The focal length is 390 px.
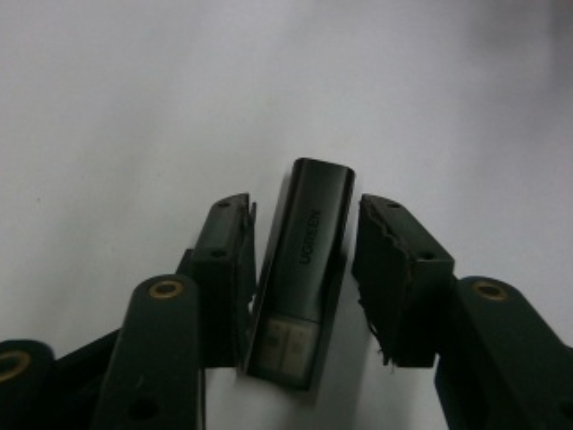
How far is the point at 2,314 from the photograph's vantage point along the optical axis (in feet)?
0.33

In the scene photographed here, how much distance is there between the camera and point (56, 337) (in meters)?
0.10

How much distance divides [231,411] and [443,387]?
5.1cm

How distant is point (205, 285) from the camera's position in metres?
0.07

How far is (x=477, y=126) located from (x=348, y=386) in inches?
3.78

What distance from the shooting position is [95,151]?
0.12m

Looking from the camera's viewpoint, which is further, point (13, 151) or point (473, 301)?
point (13, 151)

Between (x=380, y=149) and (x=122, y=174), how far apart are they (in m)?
0.08

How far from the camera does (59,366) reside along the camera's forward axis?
0.06 metres

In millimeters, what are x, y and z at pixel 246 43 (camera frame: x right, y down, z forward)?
(-15, -64, 145)

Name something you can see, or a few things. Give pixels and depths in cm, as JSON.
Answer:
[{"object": "black adapter", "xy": [301, 269], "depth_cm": 10.2}]

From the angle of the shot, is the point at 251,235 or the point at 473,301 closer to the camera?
the point at 473,301

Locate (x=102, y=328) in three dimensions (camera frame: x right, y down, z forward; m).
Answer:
(-0.049, 0.030, 0.100)

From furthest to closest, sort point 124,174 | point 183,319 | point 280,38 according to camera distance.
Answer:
point 280,38
point 124,174
point 183,319

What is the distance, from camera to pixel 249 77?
0.453 feet

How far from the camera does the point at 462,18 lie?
15.6 cm

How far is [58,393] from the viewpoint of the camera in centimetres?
5.6

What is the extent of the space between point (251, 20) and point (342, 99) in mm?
50
